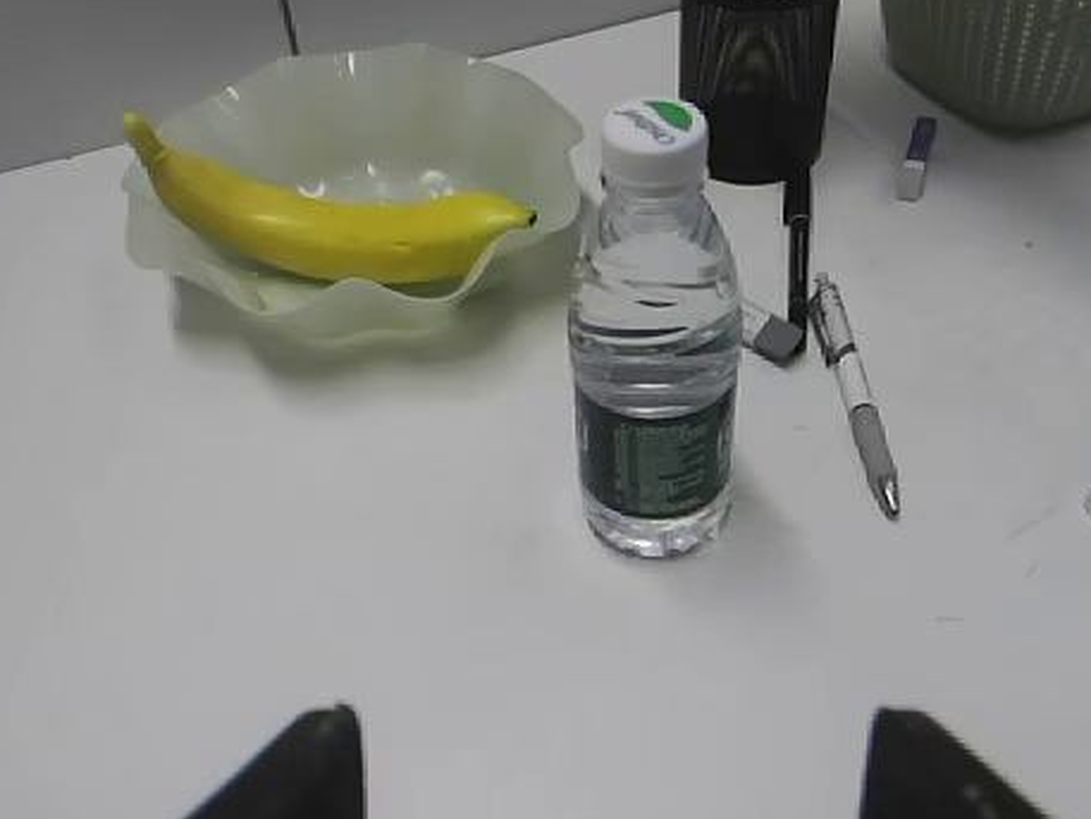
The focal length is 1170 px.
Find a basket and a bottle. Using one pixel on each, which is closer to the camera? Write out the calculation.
Basket: pixel (1025, 37), depth ≈ 58.7 cm
Bottle: pixel (655, 318), depth ≈ 36.9 cm
Compare the depths: 36.9 < 58.7
Closer: bottle
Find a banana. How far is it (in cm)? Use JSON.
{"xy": [395, 244], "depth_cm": 53.7}
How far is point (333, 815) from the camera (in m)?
0.106
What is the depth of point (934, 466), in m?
0.477
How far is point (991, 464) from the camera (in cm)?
47.6
